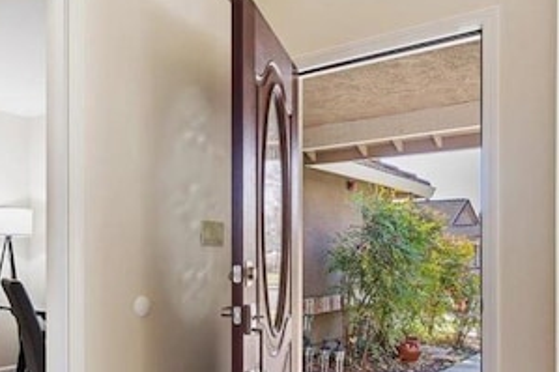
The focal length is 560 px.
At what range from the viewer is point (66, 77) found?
6.40 feet

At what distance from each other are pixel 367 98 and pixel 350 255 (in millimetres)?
2165

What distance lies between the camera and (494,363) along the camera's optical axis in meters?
2.32

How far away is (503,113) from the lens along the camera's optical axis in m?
2.42

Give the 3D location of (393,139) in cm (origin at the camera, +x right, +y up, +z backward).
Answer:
(113, 44, -586)

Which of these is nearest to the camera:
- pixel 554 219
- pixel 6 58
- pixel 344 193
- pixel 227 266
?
pixel 554 219

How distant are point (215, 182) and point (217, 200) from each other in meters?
0.09

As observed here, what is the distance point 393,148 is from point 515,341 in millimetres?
4293

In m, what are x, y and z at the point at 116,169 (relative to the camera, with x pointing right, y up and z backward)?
(-0.63, 0.06, -2.13)

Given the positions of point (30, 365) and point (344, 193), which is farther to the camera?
point (344, 193)

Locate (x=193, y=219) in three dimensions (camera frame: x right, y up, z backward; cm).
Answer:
(-40, -16, -251)

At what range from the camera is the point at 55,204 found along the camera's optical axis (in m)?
1.91

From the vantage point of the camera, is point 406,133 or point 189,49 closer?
point 189,49

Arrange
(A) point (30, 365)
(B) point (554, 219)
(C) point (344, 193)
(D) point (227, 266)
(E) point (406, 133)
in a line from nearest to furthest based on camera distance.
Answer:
(B) point (554, 219)
(D) point (227, 266)
(A) point (30, 365)
(E) point (406, 133)
(C) point (344, 193)

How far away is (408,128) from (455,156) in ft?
8.94

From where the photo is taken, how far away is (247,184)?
2.07 metres

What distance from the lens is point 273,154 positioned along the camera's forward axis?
253 centimetres

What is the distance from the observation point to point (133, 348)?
2.12 m

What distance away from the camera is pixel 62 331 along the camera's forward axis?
1841 mm

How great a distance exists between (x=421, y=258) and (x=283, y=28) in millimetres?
4396

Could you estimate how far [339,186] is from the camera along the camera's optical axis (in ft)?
25.6

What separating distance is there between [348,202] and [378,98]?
2779mm

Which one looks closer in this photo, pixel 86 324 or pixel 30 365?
pixel 86 324
